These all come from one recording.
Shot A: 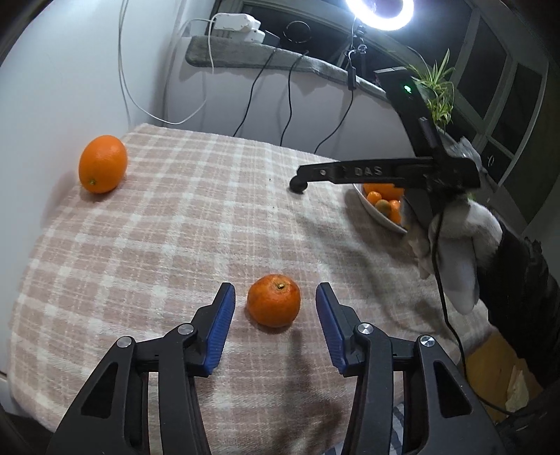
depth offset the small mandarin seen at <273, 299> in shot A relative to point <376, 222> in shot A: -16.1 cm
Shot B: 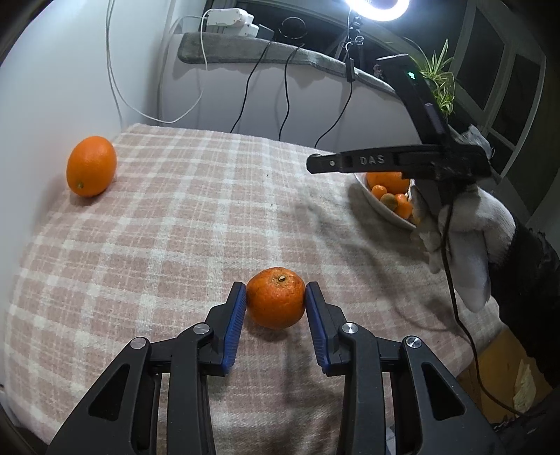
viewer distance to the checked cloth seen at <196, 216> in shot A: 20.7 cm
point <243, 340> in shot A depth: 13.7 cm
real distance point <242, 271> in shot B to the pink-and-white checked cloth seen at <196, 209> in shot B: 8.0 cm
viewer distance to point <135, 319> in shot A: 12.0 cm
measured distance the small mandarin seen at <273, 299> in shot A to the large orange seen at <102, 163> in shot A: 21.7 cm
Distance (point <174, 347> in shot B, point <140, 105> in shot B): 48.3 cm
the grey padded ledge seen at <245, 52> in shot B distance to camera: 35.6 cm
